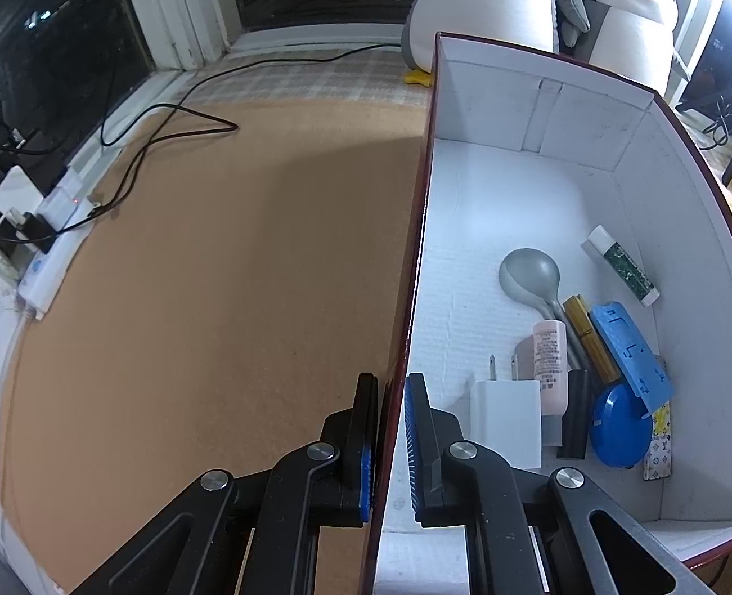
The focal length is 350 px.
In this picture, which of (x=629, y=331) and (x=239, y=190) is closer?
(x=629, y=331)

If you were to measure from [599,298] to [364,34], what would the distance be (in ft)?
1.488

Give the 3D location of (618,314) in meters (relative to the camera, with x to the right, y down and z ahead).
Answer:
(0.162, 0.012, 0.180)

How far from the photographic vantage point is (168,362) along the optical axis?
0.670ft

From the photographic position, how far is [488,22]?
0.793 ft

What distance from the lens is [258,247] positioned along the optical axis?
240mm

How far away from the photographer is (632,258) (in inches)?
8.43

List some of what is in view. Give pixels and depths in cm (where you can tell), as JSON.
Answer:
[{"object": "power strip", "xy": [54, 252]}, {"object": "dark red box", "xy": [411, 280]}, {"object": "blue round lid", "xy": [619, 426], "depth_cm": 14.3}, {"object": "pink tube", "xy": [550, 356], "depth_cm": 17.1}, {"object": "white stick", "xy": [619, 263], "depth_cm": 20.1}, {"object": "gold tube", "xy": [591, 334], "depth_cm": 17.9}]

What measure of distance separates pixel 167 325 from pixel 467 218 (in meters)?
0.229

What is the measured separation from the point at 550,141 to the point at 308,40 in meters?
0.382

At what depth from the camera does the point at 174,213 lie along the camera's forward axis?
0.266 meters

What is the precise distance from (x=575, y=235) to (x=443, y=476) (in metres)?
0.227

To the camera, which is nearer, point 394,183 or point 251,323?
point 251,323

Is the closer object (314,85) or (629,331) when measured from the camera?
(629,331)

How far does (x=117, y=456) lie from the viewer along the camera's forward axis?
0.174 m

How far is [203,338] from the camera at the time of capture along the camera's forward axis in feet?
0.690

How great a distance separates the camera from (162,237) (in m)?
0.254

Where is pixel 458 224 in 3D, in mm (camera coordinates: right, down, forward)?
(65, -52, 235)
